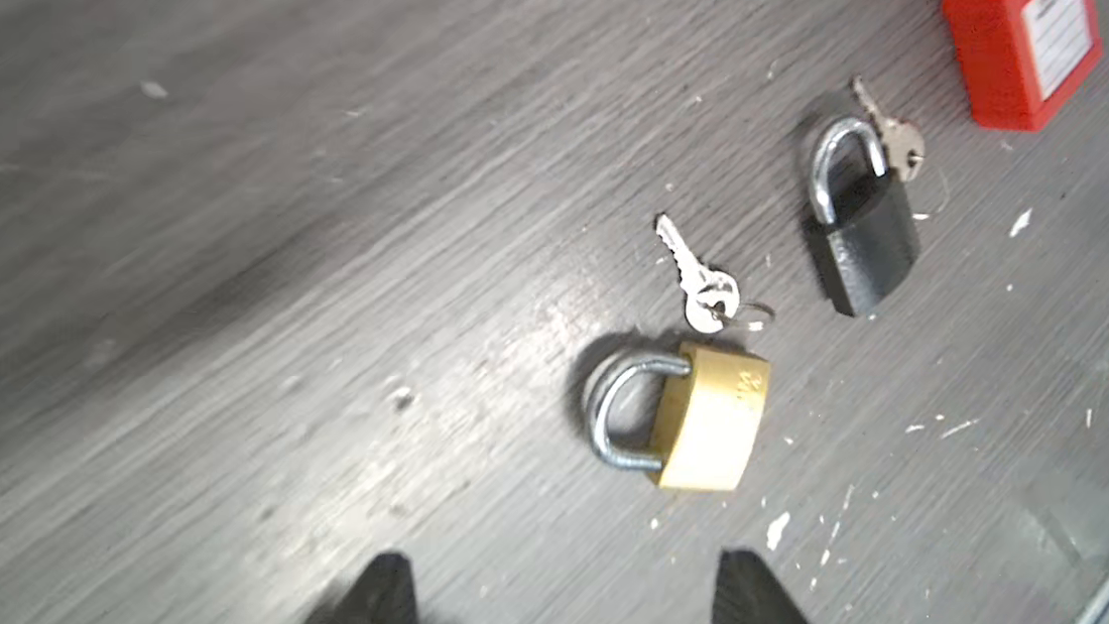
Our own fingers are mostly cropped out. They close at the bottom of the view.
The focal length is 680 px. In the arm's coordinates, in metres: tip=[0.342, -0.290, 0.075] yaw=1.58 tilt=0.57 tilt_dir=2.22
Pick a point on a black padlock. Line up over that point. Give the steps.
Black padlock: pixel (861, 232)
Going straight down, the gripper lands at: (427, 429)
Gap right in the picture ≈ 0.118 m
Gap up in the picture ≈ 0.033 m
Picture right, in the arm's axes = (cos(yaw), sin(yaw)) = (cos(1.58), sin(1.58)) = (-0.009, 1.000)
Picture up, in the arm's axes = (-sin(yaw), cos(yaw)) = (-1.000, -0.009)
Move = gap right × picture right + gap up × picture up = 0.118 × (-0.009, 1.000) + 0.033 × (-1.000, -0.009) = (-0.034, 0.118) m
Goal = tip + move = (0.342, -0.290) + (-0.034, 0.118) = (0.308, -0.172) m
Length of the move = √((-0.034)² + 0.118²) = 0.123 m
Lined up before the move (within 0.02 m)? 0.123 ≥ 0.02, so no
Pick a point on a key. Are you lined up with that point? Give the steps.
Key: pixel (901, 135)
Going straight down, the gripper lands at: (427, 429)
Gap right in the picture ≈ 0.146 m
Gap up in the picture ≈ 0.057 m
Picture right, in the arm's axes = (cos(yaw), sin(yaw)) = (cos(1.58), sin(1.58)) = (-0.009, 1.000)
Picture up, in the arm's axes = (-sin(yaw), cos(yaw)) = (-1.000, -0.009)
Move = gap right × picture right + gap up × picture up = 0.146 × (-0.009, 1.000) + 0.057 × (-1.000, -0.009) = (-0.058, 0.145) m
Goal = tip + move = (0.342, -0.290) + (-0.058, 0.145) = (0.284, -0.145) m
Length of the move = √((-0.058)² + 0.145²) = 0.156 m
Lined up (within 0.02 m)? 0.156 ≥ 0.02, so no
